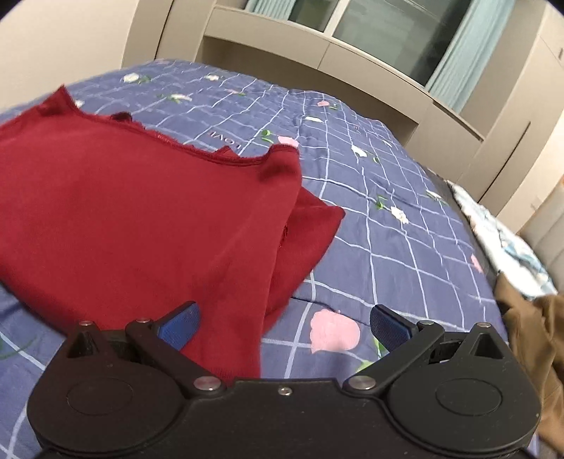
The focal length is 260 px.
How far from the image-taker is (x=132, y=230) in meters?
0.171

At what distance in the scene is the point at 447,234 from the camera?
0.405 meters

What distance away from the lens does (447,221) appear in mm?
441

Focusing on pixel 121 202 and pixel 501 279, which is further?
pixel 501 279

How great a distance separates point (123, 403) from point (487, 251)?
0.793m

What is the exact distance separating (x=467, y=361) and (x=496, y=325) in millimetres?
333

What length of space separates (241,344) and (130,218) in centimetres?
12.8

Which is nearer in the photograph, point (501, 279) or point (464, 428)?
point (464, 428)

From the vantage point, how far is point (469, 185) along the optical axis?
1.459 meters

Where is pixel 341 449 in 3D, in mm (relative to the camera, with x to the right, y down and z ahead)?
(10, 38, 37)

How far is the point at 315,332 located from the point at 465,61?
2.211 metres

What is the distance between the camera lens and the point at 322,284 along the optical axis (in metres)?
0.211

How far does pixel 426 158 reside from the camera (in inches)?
55.51

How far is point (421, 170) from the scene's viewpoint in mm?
660

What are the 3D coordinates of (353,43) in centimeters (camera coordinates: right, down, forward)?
(53.3, -156.7, 158.6)

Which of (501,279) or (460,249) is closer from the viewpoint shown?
(460,249)

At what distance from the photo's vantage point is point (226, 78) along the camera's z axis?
719 millimetres

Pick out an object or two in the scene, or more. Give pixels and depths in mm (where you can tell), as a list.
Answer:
- light patterned cloth (508, 243): 689 mm
- brown garment (535, 339)
